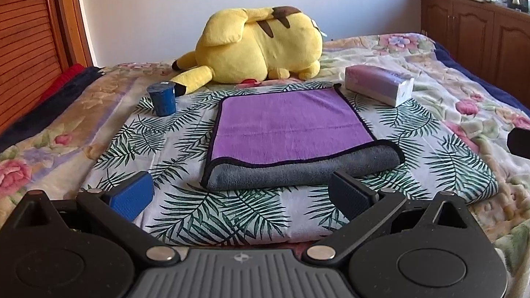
The vertical direction in the picture that takes the big yellow plush toy to the blue cup is down.
Answer: to be horizontally centred in the photo, the blue cup moves right.
